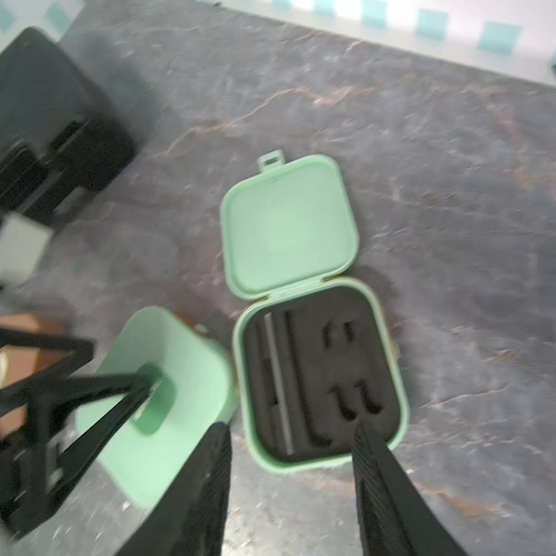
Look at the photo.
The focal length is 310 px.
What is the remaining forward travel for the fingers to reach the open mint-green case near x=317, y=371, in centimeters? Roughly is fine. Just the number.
11
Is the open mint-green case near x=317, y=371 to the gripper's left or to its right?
right
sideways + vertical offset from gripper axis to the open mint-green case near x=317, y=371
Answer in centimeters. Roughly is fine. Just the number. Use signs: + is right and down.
2, 7
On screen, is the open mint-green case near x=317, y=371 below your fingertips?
no
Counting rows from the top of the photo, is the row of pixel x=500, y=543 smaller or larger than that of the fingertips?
larger
